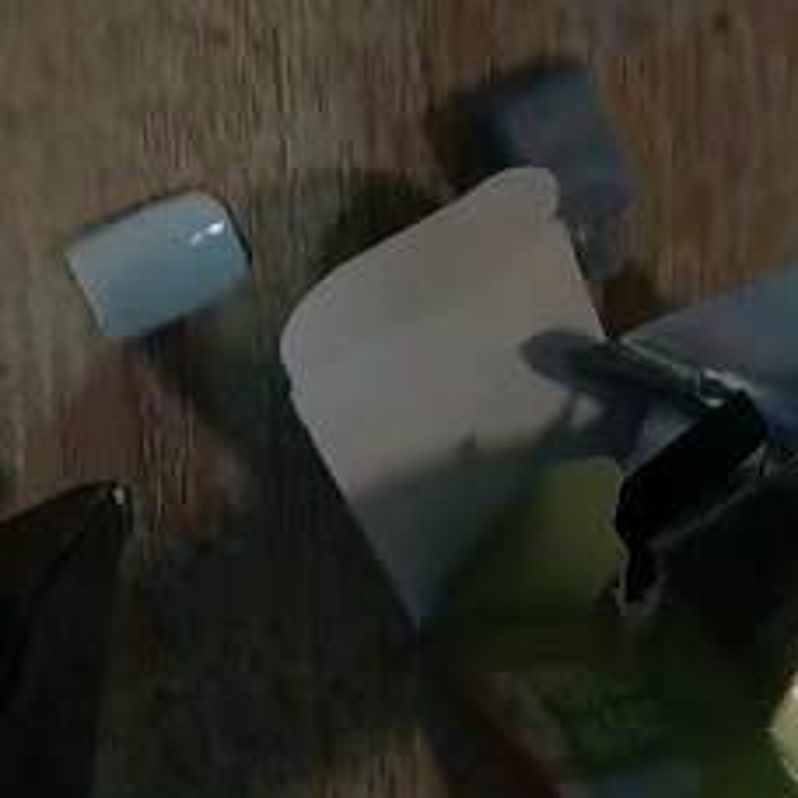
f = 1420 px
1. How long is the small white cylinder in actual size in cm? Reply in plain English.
Probably 1.6 centimeters.
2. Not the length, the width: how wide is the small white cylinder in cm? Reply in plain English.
Looks like 1.1 centimeters.
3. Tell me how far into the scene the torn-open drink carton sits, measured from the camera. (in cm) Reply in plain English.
About 11.1 centimeters from the camera.
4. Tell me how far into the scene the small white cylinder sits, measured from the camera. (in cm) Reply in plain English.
Estimated at 13.0 centimeters.
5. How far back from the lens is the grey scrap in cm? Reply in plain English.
12.6 centimeters.
